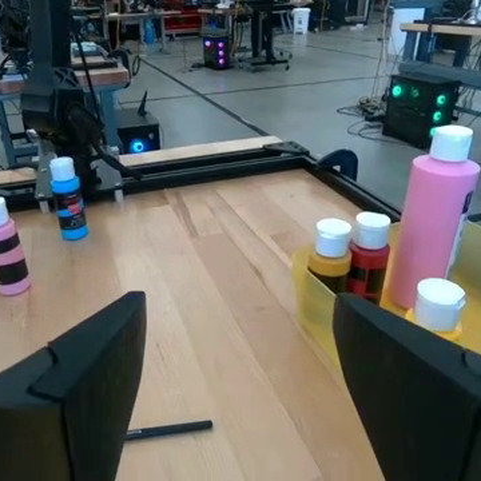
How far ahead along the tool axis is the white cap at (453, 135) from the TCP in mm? I'd say 242 millimeters.
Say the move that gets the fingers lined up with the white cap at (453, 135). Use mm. Jog 181 millimeters to the right and 12 millimeters up.
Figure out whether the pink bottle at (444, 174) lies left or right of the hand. Right.
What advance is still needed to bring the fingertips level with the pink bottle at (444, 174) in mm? The pink bottle at (444, 174) is 232 millimeters ahead.
